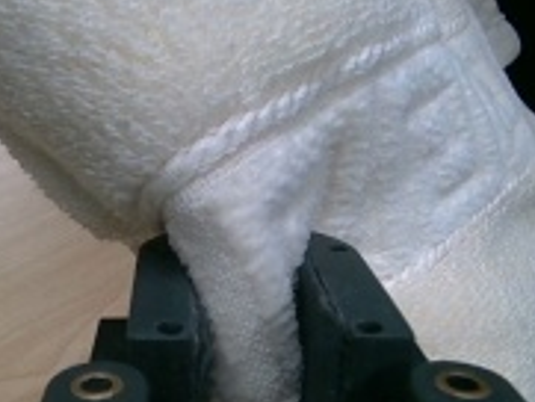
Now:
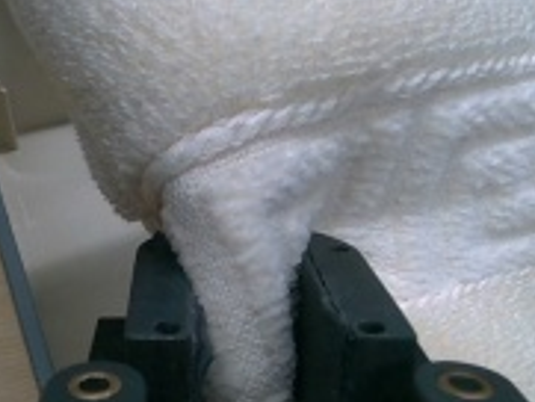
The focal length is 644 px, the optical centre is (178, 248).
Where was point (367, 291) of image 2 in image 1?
on the gripper
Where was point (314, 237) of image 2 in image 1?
moved
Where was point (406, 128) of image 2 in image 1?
moved
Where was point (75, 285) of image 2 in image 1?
out of view
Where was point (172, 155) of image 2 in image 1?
moved
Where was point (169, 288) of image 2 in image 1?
on the gripper
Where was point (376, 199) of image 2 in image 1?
moved
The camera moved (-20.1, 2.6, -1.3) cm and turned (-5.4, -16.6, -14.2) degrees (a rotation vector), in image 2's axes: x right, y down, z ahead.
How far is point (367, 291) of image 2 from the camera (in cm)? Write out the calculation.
In image 1: it moves with the camera, so can't triangulate
Estimated depth ≈ 8.5 cm
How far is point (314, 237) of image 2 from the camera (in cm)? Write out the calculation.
In image 1: it moved, so can't triangulate
Estimated depth ≈ 9.9 cm
